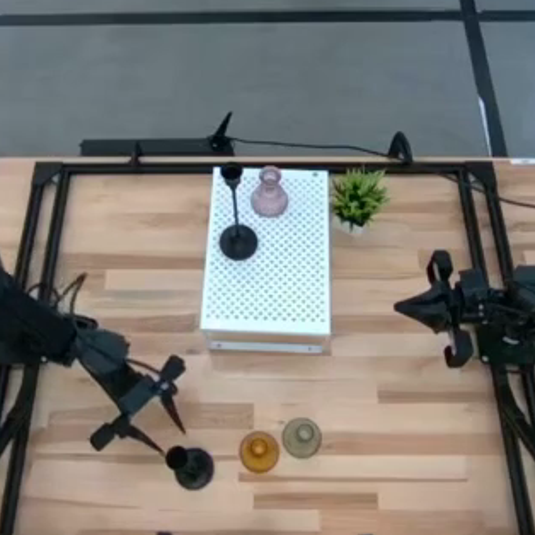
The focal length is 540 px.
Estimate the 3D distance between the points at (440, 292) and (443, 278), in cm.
5.0
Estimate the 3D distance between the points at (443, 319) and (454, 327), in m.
0.027
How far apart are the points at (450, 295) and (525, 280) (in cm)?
11.7
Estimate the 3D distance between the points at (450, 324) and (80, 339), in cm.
56.2
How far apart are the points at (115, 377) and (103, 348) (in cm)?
8.1
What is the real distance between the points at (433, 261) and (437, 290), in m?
0.075
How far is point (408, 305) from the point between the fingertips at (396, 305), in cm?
1.9
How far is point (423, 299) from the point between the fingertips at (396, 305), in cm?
4.4
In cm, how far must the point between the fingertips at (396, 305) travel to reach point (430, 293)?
5.7
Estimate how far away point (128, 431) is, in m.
0.821
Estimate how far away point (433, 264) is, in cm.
94.0
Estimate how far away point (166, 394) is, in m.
0.836
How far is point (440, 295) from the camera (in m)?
0.867
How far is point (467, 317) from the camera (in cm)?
85.5
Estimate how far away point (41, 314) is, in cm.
80.5
